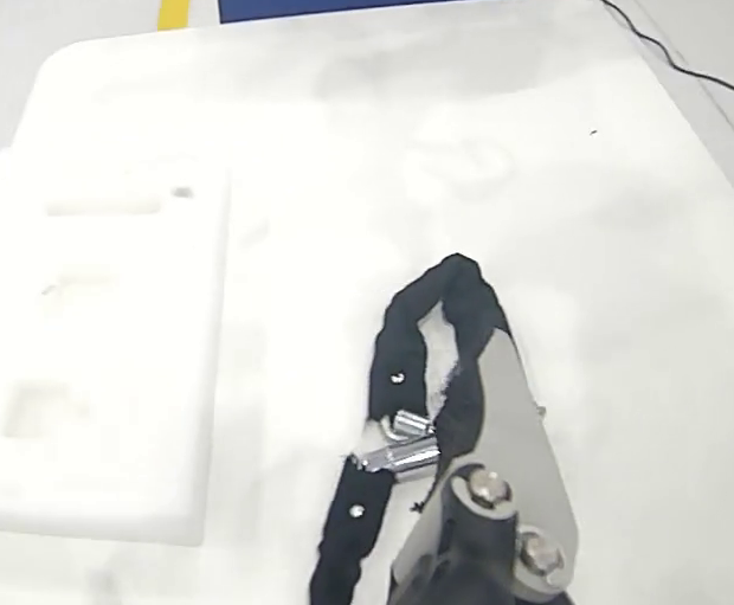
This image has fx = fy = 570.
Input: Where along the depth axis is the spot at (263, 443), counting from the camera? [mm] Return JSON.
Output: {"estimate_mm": 345}
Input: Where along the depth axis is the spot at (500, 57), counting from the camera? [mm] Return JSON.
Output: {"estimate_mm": 599}
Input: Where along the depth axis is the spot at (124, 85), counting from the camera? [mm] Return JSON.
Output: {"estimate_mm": 551}
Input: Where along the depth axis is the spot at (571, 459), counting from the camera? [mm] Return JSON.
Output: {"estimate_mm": 364}
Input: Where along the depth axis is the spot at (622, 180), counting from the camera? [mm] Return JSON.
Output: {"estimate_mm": 507}
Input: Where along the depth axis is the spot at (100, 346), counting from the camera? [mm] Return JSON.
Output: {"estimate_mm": 335}
